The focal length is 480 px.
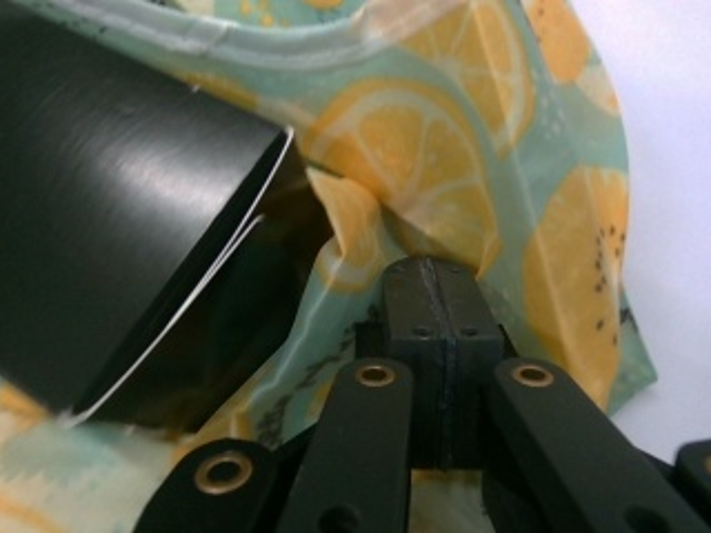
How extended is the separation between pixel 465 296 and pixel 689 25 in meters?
0.127

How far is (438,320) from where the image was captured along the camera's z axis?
3.15 inches

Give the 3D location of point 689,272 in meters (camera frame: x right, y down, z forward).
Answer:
(0.082, 0.001, 0.114)

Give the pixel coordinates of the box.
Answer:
(54, 187)

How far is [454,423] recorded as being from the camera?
0.252ft

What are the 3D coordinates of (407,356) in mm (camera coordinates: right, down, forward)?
(8, 14, 76)

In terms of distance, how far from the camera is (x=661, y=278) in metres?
0.114

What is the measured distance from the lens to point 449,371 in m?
0.076

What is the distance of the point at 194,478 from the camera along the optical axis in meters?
0.056

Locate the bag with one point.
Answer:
(565, 254)

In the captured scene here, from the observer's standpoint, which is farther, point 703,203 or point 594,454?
point 703,203

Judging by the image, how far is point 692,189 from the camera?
12.2 centimetres

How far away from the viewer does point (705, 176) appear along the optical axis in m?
0.123

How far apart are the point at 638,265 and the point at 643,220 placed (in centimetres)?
1.3

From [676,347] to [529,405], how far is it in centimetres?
6.9

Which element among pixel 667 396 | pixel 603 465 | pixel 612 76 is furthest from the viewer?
pixel 612 76

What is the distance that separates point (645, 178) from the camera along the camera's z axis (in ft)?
0.407

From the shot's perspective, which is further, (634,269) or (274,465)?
(634,269)
